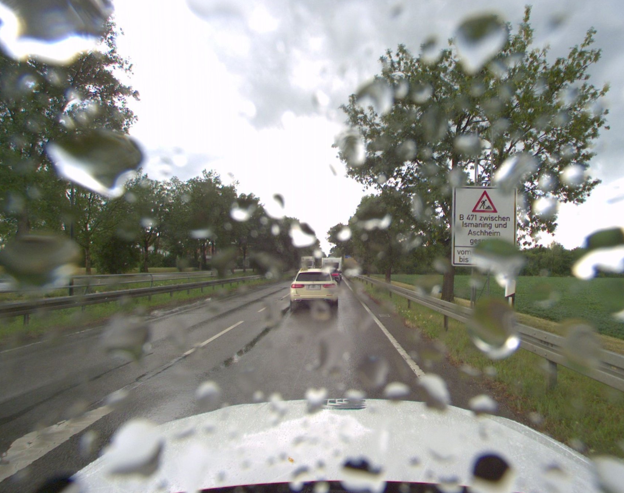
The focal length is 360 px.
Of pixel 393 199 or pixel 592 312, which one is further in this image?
pixel 592 312

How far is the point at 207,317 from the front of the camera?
10.9 metres

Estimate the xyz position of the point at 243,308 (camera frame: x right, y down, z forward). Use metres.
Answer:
(-2.54, 2.29, 13.40)

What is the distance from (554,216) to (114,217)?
146 ft

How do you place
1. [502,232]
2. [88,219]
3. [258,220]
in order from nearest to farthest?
[502,232]
[88,219]
[258,220]

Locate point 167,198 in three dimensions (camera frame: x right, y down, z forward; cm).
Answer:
(-2073, -673, 5297)

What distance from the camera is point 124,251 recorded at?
43754 mm

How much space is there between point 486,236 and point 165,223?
45.2m

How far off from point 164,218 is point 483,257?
46348mm

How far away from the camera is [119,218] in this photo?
125 ft

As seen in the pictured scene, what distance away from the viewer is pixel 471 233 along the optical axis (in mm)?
10762

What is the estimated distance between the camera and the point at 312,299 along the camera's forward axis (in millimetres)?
12597

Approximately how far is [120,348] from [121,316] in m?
5.20

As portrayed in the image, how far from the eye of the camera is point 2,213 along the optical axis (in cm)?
2832

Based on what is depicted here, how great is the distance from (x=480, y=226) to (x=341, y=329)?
5.78 metres

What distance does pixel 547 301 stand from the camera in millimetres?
26951

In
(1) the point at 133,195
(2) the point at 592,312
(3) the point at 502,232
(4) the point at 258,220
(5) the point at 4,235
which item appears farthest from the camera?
(4) the point at 258,220

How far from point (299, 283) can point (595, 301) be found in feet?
84.3

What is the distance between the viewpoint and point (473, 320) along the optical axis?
5.78 m

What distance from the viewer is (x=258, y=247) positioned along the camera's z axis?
62470 millimetres

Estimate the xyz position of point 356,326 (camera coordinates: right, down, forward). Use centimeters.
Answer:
(113, 202, 893)

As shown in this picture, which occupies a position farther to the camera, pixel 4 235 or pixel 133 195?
pixel 133 195

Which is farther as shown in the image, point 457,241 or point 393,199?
point 393,199
